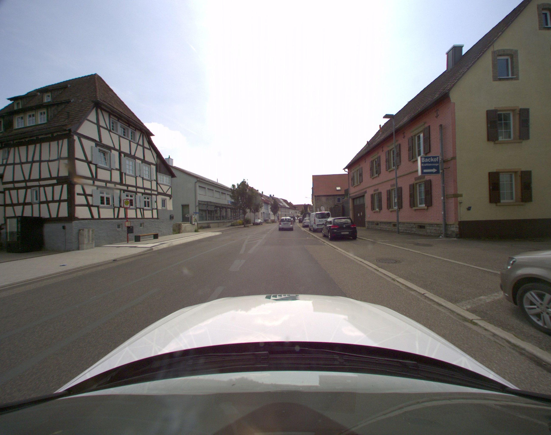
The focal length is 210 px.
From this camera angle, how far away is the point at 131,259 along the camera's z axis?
913 cm

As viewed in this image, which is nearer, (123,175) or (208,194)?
(123,175)

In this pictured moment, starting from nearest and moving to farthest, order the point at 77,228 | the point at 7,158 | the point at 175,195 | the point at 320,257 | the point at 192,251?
the point at 320,257
the point at 192,251
the point at 77,228
the point at 7,158
the point at 175,195

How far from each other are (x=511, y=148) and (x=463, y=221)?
4.33 metres

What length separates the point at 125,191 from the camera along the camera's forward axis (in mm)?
15023

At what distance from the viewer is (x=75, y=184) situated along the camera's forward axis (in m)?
11.6

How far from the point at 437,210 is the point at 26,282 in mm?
17279

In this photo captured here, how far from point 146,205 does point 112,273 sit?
42.4 feet

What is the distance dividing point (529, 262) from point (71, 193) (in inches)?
677

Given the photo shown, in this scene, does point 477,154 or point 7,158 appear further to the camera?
point 7,158

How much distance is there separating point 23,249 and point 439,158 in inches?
891

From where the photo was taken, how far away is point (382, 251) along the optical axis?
8.57m

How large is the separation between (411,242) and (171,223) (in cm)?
2041

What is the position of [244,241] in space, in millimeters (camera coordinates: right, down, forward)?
(-2316, 1666, 13718)

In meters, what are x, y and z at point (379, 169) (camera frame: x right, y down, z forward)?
(8.67, -4.03, 17.88)

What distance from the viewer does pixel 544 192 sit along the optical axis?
404 inches

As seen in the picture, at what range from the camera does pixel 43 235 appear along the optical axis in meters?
11.7

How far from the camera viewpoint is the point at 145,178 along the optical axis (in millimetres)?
17177

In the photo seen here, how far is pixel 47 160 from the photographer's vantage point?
11.8 metres

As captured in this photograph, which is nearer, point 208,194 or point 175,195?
point 175,195

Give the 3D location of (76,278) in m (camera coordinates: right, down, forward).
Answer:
(-5.76, 1.76, 5.87)

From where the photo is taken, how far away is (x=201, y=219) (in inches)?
1376

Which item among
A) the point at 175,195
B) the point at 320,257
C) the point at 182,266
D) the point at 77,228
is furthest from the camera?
the point at 175,195
